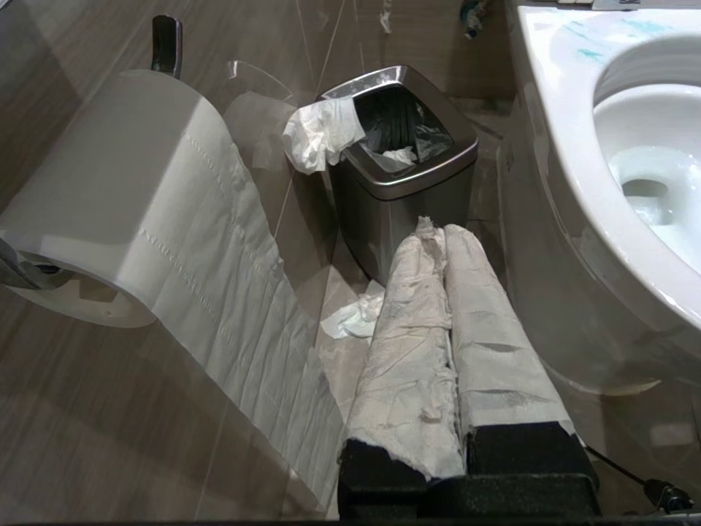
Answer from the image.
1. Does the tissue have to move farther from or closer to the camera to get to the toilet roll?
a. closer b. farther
a. closer
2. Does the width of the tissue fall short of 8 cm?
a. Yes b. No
b. No
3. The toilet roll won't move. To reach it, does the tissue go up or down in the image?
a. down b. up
a. down
